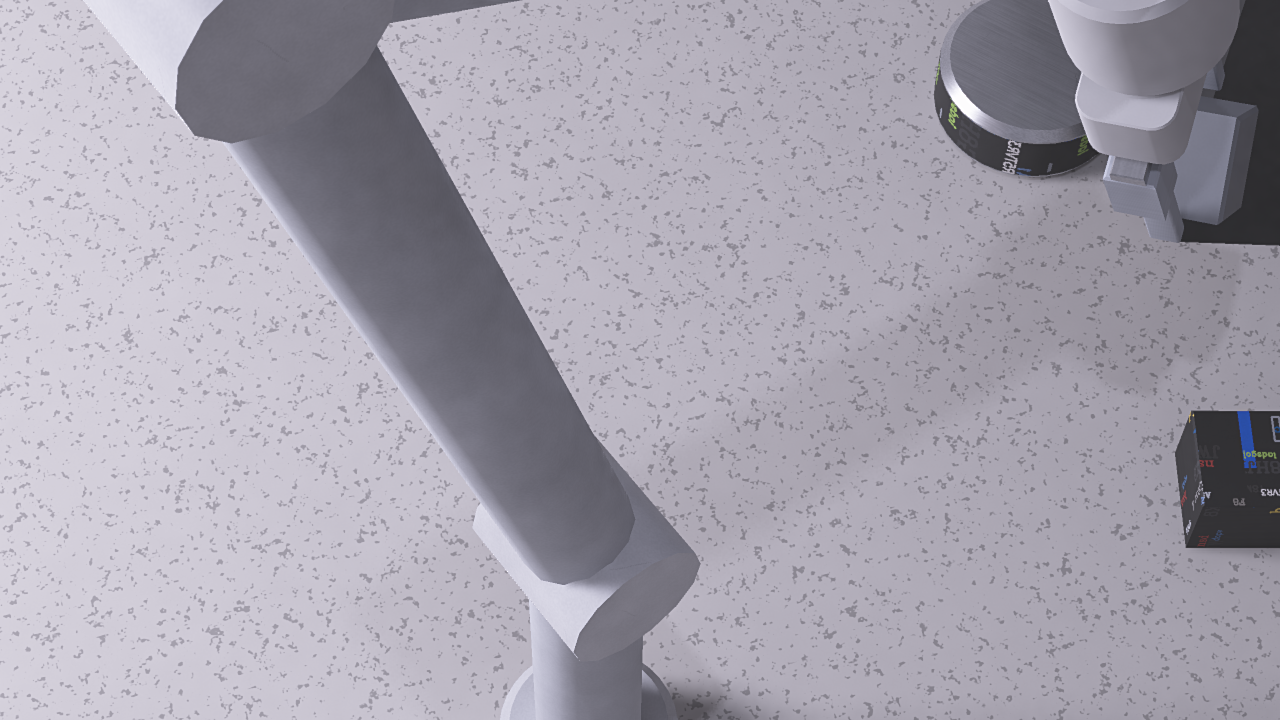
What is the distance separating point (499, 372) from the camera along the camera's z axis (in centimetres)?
73.2

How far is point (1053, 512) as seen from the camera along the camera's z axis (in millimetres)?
1141

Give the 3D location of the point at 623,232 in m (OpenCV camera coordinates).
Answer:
(-0.007, -0.057, 1.210)

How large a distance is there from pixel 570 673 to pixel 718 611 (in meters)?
0.164

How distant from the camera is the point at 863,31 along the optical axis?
1268mm

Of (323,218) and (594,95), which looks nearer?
(323,218)

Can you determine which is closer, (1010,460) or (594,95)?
(1010,460)

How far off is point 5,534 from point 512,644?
0.718 feet

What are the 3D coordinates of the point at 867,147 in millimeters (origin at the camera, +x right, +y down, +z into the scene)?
(104, -97, 1235)

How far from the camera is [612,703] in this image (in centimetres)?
98.8

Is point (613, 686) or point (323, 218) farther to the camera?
point (613, 686)

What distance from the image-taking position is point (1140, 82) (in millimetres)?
876

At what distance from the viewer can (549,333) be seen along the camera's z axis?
1.183 meters

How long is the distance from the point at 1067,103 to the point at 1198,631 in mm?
247

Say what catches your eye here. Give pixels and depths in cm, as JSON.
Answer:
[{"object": "can", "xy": [1011, 90], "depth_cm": 120.8}]

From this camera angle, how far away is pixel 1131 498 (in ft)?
3.756

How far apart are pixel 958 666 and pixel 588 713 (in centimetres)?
18.8

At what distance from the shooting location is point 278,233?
1.208m
